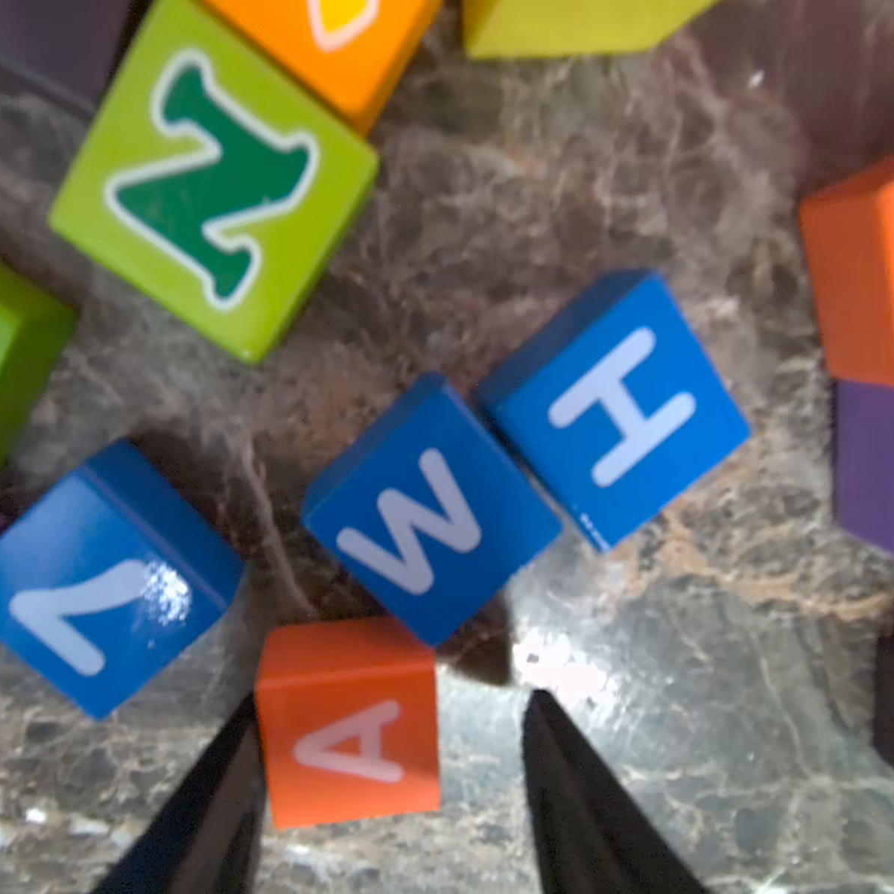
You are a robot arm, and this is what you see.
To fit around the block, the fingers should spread 0.030 m.
